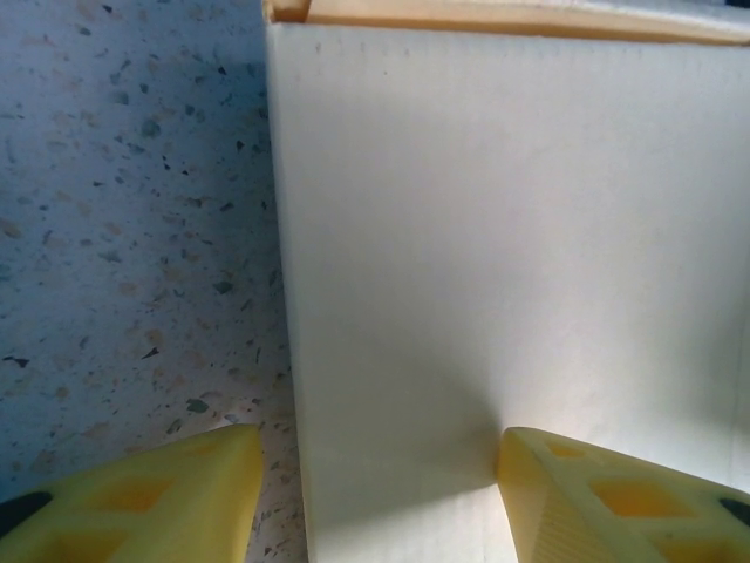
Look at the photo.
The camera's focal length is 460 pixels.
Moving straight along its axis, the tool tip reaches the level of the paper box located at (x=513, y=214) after 1.3 cm.
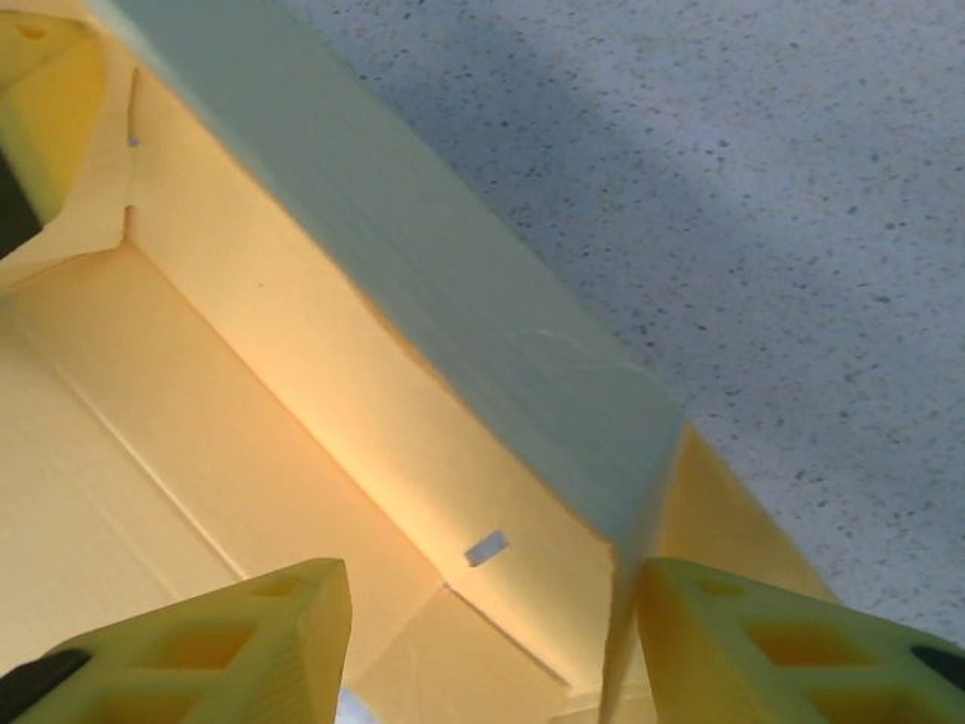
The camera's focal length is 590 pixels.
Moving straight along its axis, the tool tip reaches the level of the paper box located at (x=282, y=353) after 8.3 cm.
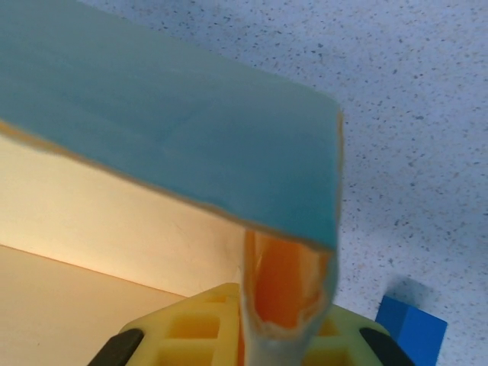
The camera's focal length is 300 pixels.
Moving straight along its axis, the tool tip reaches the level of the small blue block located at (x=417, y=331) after 7.1 cm.
